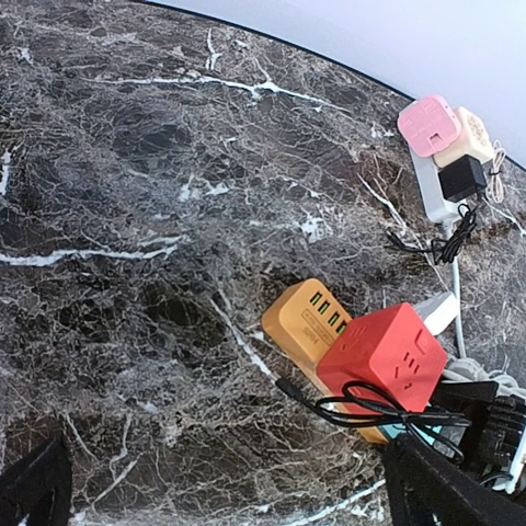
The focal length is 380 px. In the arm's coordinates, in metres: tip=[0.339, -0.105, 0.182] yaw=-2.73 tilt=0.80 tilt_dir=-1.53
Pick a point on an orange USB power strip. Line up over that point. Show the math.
Orange USB power strip: at (305, 322)
Going straight down, the gripper lands at: (148, 414)
Offset right in the picture ≈ 0.105 m
Offset up in the picture ≈ 0.063 m
Picture right, in the arm's axes = (cos(yaw), sin(yaw)) = (cos(-2.73), sin(-2.73)) = (-0.916, -0.400)
Picture up, in the arm's axes = (-sin(yaw), cos(yaw)) = (0.400, -0.916)
Move = offset right · picture right + offset up · picture up = 0.105 · (-0.916, -0.400) + 0.063 · (0.400, -0.916) = (-0.071, -0.100) m
Goal = tip + move = (0.339, -0.105) + (-0.071, -0.100) = (0.268, -0.205) m
Distance to move = √((-0.071)² + (-0.100)²) = 0.123 m
Lined up before moving (within 0.02 m)? 0.123 ≥ 0.02, so no
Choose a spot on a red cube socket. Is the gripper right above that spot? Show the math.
Red cube socket: at (385, 350)
Going straight down, the gripper lands at: (148, 414)
Offset right in the picture ≈ 0.133 m
Offset up in the picture ≈ 0.037 m
Picture right, in the arm's axes = (cos(yaw), sin(yaw)) = (cos(-2.73), sin(-2.73)) = (-0.916, -0.400)
Picture up, in the arm's axes = (-sin(yaw), cos(yaw)) = (0.400, -0.916)
Move = offset right · picture right + offset up · picture up = 0.133 · (-0.916, -0.400) + 0.037 · (0.400, -0.916) = (-0.107, -0.087) m
Goal = tip + move = (0.339, -0.105) + (-0.107, -0.087) = (0.232, -0.192) m
Distance to move = √((-0.107)² + (-0.087)²) = 0.138 m
Lined up (within 0.02 m)? 0.138 ≥ 0.02, so no
